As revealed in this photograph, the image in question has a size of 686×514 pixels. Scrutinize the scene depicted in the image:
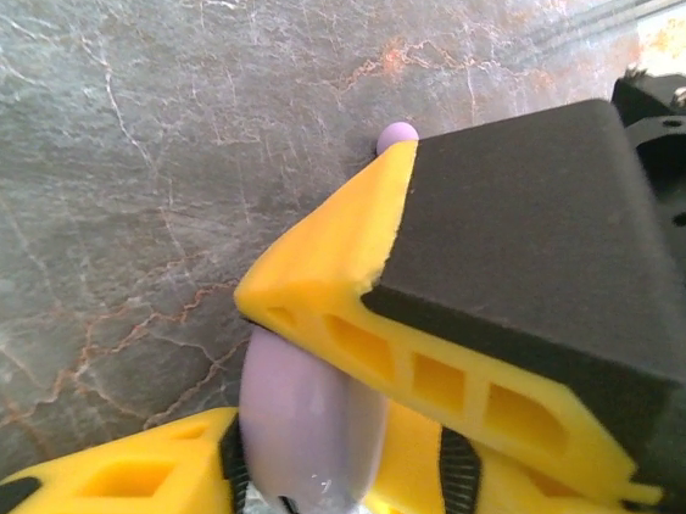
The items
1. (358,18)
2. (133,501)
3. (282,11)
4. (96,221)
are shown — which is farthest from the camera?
(358,18)

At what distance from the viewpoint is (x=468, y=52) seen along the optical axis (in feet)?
0.724

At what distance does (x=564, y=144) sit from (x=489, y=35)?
20.0 centimetres

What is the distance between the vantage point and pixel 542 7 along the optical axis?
1.032 ft

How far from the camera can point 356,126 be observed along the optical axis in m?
0.152

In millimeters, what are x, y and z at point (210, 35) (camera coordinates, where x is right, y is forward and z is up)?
(-32, 113, 53)

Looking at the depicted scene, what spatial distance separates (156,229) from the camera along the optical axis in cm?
9.9

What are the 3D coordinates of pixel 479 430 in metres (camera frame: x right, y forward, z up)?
(0.018, 0.063, -0.023)

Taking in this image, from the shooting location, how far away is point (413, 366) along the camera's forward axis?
0.066 meters

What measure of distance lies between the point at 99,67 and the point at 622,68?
0.559 m

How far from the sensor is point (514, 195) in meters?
0.064

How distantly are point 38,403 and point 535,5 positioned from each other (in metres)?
0.340

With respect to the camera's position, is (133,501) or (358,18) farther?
(358,18)

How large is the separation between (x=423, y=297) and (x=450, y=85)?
0.172m

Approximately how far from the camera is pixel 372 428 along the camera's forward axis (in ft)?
0.286

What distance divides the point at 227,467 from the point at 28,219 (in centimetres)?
5.4

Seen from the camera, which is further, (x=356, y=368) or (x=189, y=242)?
(x=189, y=242)

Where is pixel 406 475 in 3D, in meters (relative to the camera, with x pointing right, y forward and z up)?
(0.014, 0.108, -0.049)

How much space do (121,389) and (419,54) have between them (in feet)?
0.525

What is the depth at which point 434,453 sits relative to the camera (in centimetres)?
10.8

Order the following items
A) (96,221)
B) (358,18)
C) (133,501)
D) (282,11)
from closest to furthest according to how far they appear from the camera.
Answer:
1. (133,501)
2. (96,221)
3. (282,11)
4. (358,18)

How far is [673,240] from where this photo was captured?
62 mm

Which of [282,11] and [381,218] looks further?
[282,11]
